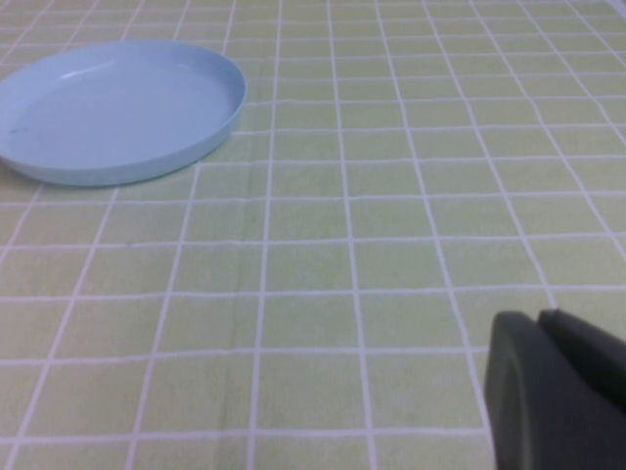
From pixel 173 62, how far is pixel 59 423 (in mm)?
341

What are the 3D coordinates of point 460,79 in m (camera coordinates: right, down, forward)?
(0.121, -0.136, 0.484)

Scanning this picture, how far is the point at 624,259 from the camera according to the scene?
322 millimetres

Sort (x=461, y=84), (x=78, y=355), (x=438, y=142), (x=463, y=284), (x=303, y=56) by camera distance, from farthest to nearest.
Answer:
(x=303, y=56), (x=461, y=84), (x=438, y=142), (x=463, y=284), (x=78, y=355)

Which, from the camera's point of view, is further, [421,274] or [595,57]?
[595,57]

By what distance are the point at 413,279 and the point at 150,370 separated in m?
0.14

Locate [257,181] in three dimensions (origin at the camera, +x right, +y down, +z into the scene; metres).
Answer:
(-0.035, -0.043, 0.384)

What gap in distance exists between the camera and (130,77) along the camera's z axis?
49.3 cm

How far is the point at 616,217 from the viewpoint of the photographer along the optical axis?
0.35 m

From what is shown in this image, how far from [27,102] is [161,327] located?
0.27m

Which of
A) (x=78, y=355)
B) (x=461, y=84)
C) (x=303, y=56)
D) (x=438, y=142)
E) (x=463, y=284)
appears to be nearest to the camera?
(x=78, y=355)

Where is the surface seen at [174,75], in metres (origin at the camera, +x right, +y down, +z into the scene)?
(-0.113, -0.142, 0.493)

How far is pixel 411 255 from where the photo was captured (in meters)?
0.33

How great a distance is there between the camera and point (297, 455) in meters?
0.24

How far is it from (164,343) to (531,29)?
459 mm

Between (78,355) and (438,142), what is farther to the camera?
(438,142)

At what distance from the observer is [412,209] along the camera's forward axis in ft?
1.18

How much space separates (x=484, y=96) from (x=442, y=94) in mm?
32

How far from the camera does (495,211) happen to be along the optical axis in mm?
355

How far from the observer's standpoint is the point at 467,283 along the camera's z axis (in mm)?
311

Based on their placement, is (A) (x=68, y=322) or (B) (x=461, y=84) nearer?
(A) (x=68, y=322)

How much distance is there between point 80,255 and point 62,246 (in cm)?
1.5

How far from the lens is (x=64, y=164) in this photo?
399 mm
